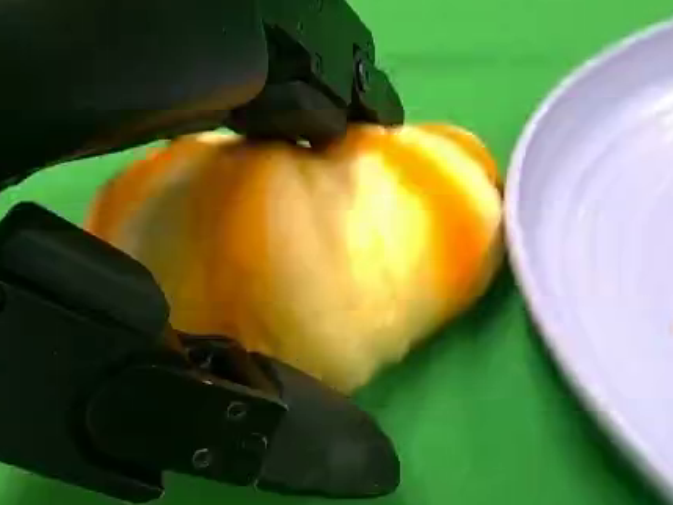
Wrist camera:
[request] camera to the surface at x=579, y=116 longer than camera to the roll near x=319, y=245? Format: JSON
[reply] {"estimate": true}
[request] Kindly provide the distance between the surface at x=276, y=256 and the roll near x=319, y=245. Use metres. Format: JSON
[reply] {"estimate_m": 0.009}
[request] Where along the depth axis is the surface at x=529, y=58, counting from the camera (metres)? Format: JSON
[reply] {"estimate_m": 0.234}
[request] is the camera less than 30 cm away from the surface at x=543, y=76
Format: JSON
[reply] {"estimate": true}
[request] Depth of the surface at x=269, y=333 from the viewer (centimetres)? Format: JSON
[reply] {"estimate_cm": 11.5}
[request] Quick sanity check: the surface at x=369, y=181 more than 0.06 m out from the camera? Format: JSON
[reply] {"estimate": true}
